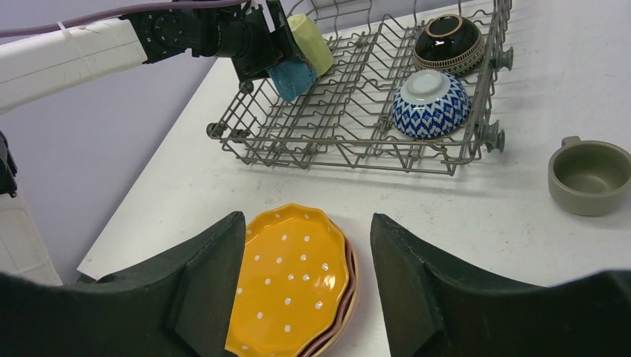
### If this image were displayed mirrored, would the grey mug show up on the left or right half?
[a] right
[b] left
b

### If a hook dragged the blue-white bowl @ (430, 111) horizontally until it lined up with the picture's centre, would it move left or right?
[a] left
[b] right
a

